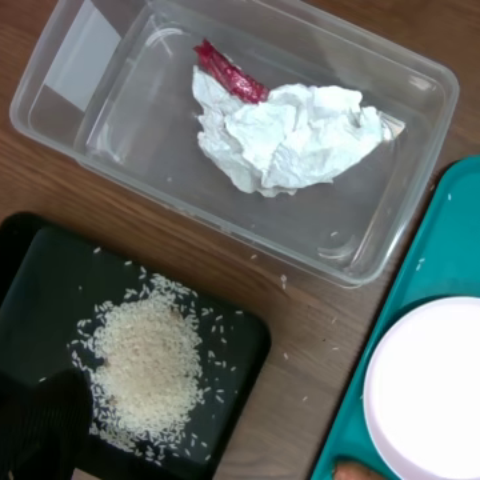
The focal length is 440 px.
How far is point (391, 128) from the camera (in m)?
0.429
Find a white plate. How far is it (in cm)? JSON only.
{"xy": [462, 346], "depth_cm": 41.6}
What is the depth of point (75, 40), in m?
0.360
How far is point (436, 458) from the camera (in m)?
0.410
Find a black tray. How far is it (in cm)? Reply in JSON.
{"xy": [47, 278], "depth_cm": 42.3}
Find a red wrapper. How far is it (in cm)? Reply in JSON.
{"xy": [239, 84], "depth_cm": 39.1}
